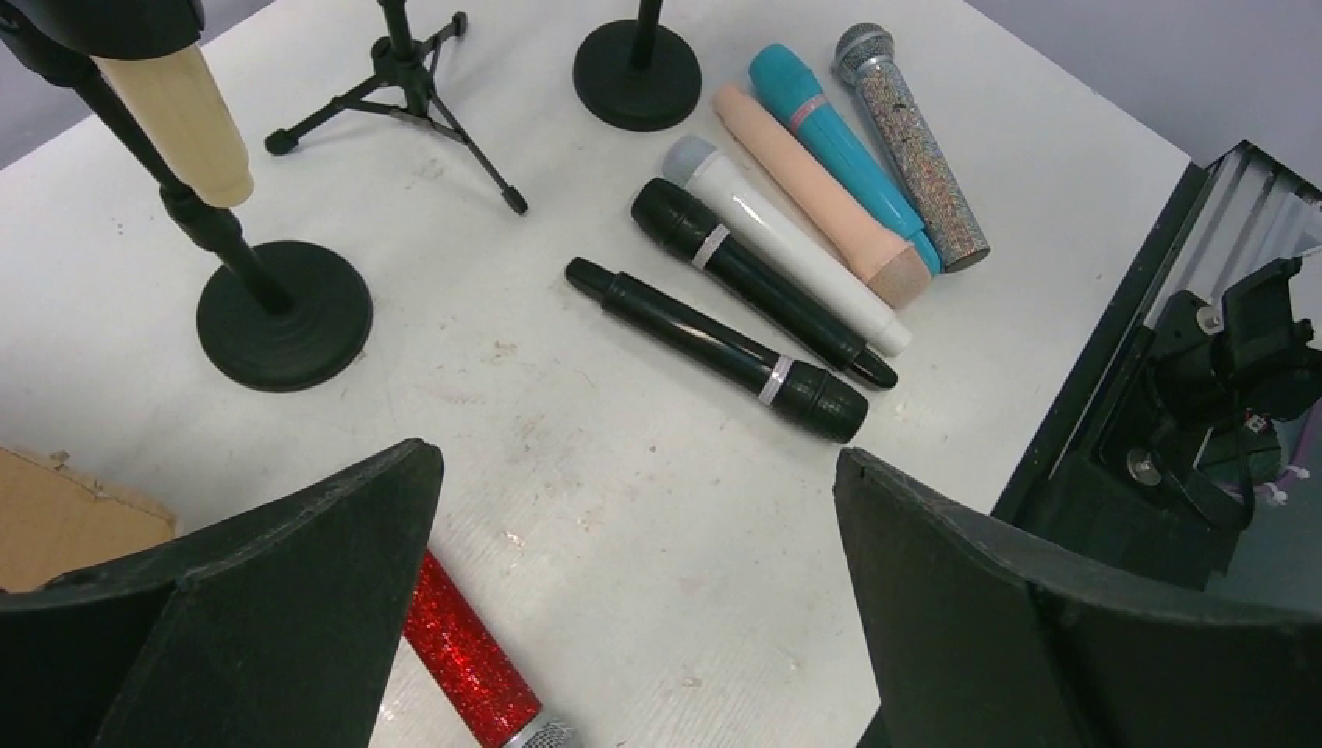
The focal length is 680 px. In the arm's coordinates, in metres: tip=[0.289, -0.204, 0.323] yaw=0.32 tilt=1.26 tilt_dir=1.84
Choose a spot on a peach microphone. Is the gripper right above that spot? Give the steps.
Peach microphone: at (883, 261)
Spot straight below the gripper: (575, 579)
Error right in the image ≈ 0.215 m
Error up in the image ≈ 0.232 m
Image right, in the arm's axes = (cos(yaw), sin(yaw)) = (cos(0.32), sin(0.32)) = (0.949, 0.315)
Image up, in the arm's axes = (-sin(yaw), cos(yaw)) = (-0.315, 0.949)
Move = error right × image right + error up × image up = 0.215 × (0.949, 0.315) + 0.232 × (-0.315, 0.949) = (0.131, 0.288) m
Goal = tip + move = (0.289, -0.204) + (0.131, 0.288) = (0.420, 0.084) m
Distance to move = √(0.131² + 0.288²) = 0.316 m
Lined up (within 0.02 m)? 0.316 ≥ 0.02, so no
